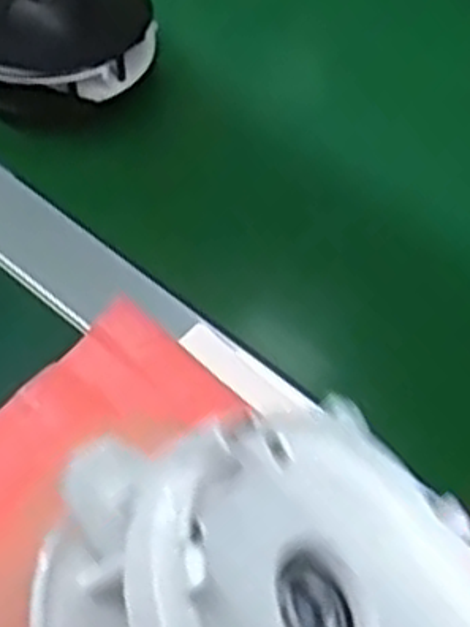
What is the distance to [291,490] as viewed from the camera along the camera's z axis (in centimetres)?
14.7

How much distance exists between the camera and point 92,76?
19.98 inches

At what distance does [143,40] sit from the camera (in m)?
0.531

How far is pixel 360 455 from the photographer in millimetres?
155

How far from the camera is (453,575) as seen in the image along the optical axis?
159mm

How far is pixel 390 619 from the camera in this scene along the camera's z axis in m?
0.149

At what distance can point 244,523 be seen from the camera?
13.7cm

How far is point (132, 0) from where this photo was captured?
21.07 inches
